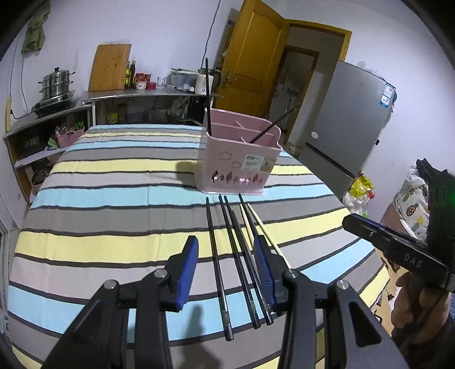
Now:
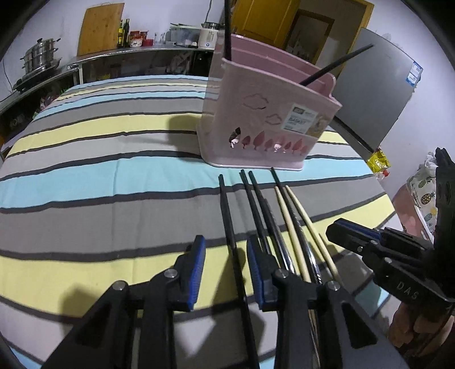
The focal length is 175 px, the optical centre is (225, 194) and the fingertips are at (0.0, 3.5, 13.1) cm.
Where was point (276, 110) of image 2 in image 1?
[237, 159]
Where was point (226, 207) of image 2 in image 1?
[209, 214]
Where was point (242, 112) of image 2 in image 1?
[218, 162]
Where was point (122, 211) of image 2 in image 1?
[153, 213]
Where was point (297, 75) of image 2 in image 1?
[252, 134]
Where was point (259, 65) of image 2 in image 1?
[228, 132]
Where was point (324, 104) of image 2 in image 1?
[267, 151]
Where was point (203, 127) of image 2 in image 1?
[198, 169]
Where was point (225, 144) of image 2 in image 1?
[210, 180]
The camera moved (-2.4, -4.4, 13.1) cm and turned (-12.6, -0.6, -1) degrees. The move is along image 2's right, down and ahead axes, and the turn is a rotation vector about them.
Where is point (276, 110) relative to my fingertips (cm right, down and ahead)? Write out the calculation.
Match in image 1: (237, 159)
Lens distortion: too large to triangulate
Depth by eye ≈ 14.9 cm
Right of the camera ≈ 4.9 cm
Down from the camera ≈ -8.1 cm
From the fingertips = (right, down, depth) - fingertips = (4.9, -8.1, 14.9) - (0.0, 3.5, 13.1) = (4.9, -11.6, 1.8) cm
Would closing now pinch that exact spot? no
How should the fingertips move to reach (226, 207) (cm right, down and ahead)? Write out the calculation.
Match in image 1: (209, 214)
Lens distortion: small
Corrected for the turn = (209, 214) rotated by (12.6, 0.6, 1) degrees = (211, 175)
Shift in y = 175 - 207 = -32 px
Pixels from centre = 175 - 194 = -19 px
Depth = (focal length × move down - pixels from centre × move ahead) / shift = (175 × (-4.4) - (-19) × 13.1) / (-32) = (-770 - (-248.9)) / (-32) = -521.1 / (-32) = 16.3 cm
Right of the camera = (x - centre x) × depth / focal length = (226 - 225) × 16.3 / 175 = 0.1 cm
Down from the camera = (y - centre y) × depth / focal length = (207 - 194) × 16.3 / 175 = 1.2 cm
From the fingertips = (right, down, depth) - fingertips = (0.1, 1.2, 16.3) - (0.0, 3.5, 13.1) = (0.1, -2.3, 3.2) cm
Would closing now pinch that exact spot? no
